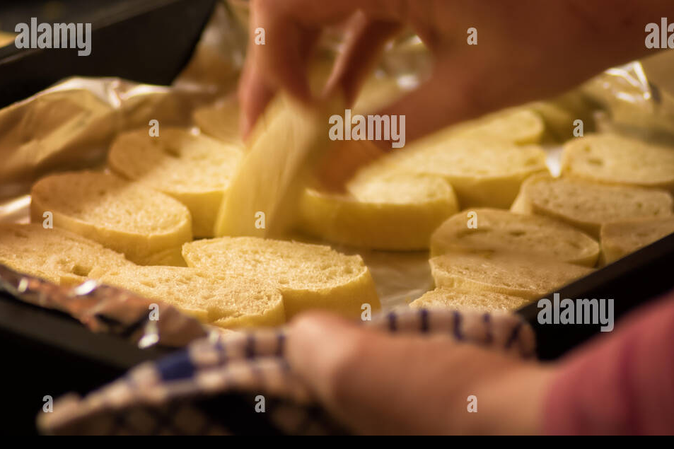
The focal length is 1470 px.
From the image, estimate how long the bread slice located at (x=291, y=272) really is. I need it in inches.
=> 3.0 inches.
